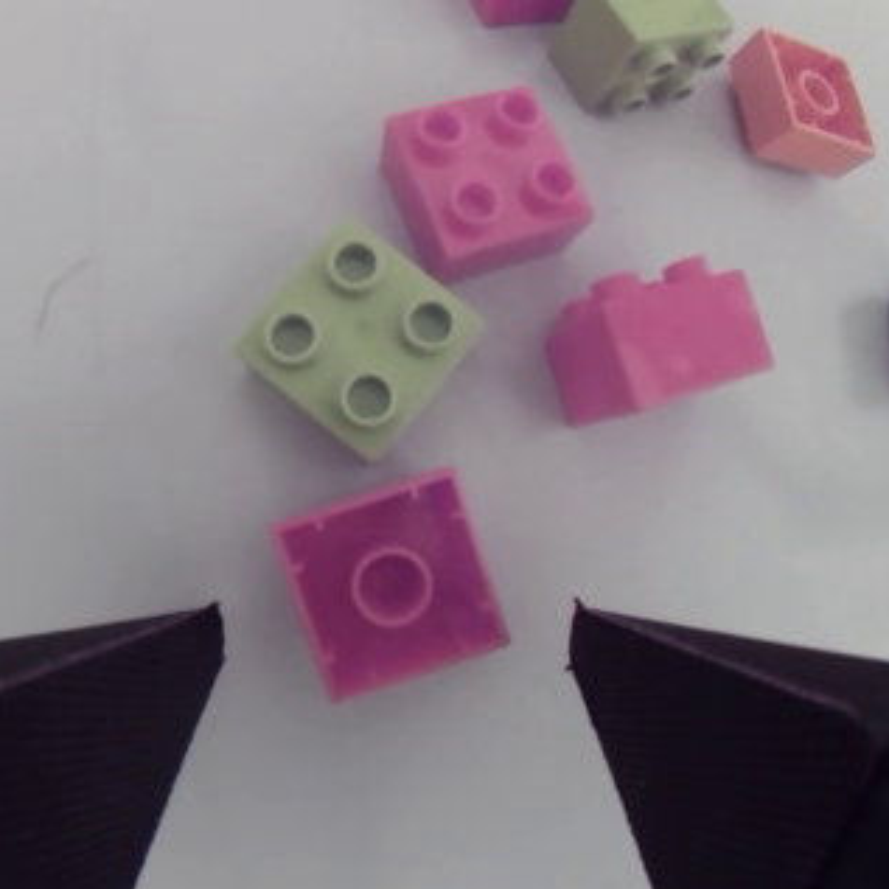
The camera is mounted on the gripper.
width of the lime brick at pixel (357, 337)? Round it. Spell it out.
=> Three centimetres.
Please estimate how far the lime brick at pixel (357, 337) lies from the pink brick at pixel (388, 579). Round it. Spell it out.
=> Four centimetres.
